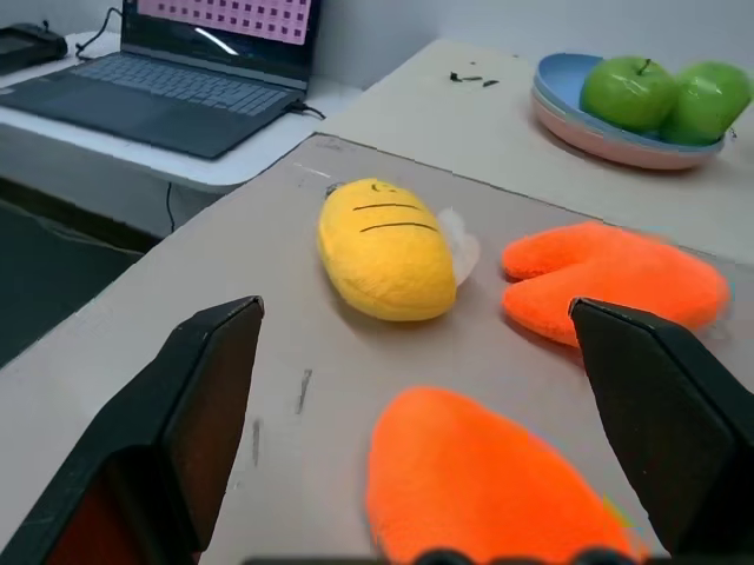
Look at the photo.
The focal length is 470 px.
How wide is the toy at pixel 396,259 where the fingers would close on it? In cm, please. 8.7 centimeters
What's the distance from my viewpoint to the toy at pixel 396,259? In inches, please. I'd say 9.0 inches.
